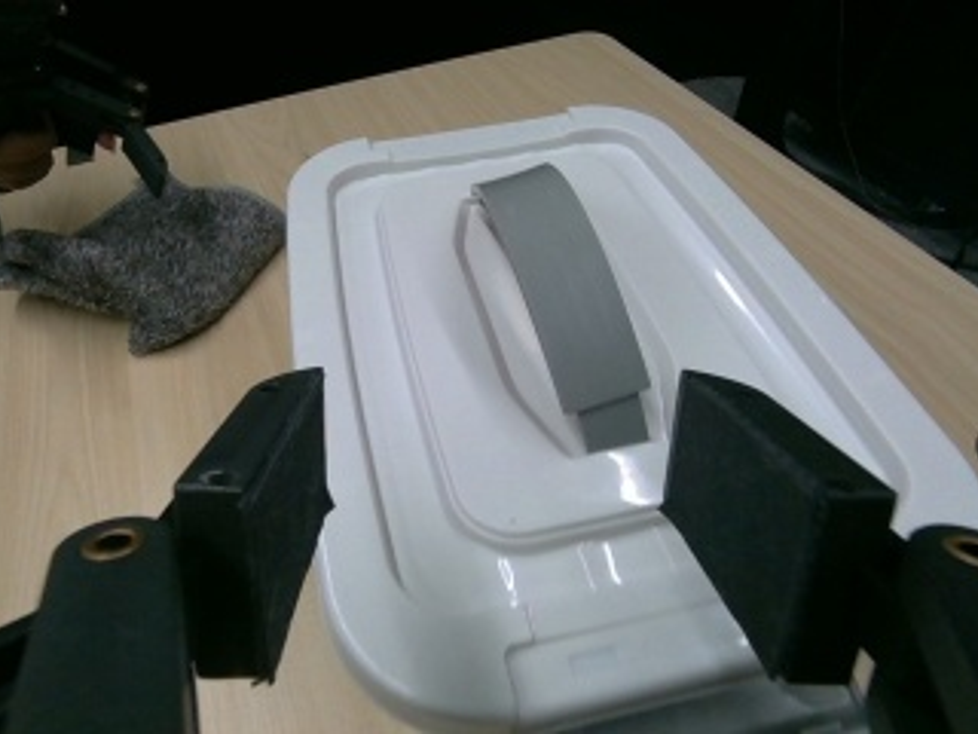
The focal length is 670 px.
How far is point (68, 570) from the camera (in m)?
0.060
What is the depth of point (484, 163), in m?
0.287
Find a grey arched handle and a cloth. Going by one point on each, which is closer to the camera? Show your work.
Grey arched handle: pixel (539, 221), depth ≈ 19.0 cm
Cloth: pixel (160, 264), depth ≈ 42.6 cm
Comparison: 19.0 < 42.6
Closer to the camera: grey arched handle
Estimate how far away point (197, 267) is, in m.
0.424
